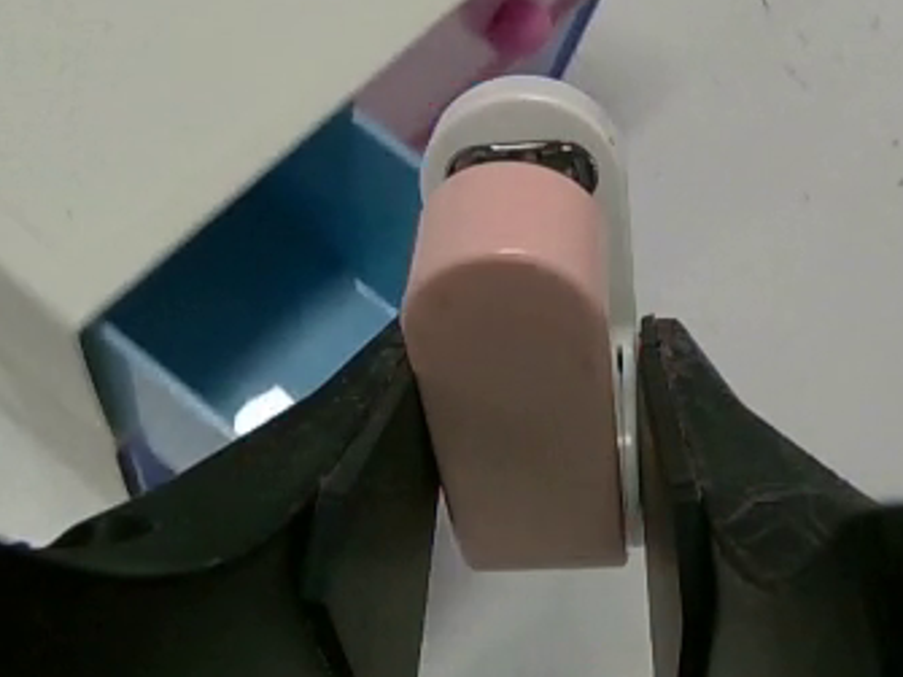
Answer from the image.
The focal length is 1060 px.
Q1. The pink eraser located at [508, 338]: how wide (millimetres)?
A1. 22 mm.

Q2. Need to know how long the pink eraser located at [508, 338] is before moving on. Report lengths in millimetres.
A2. 50 mm.

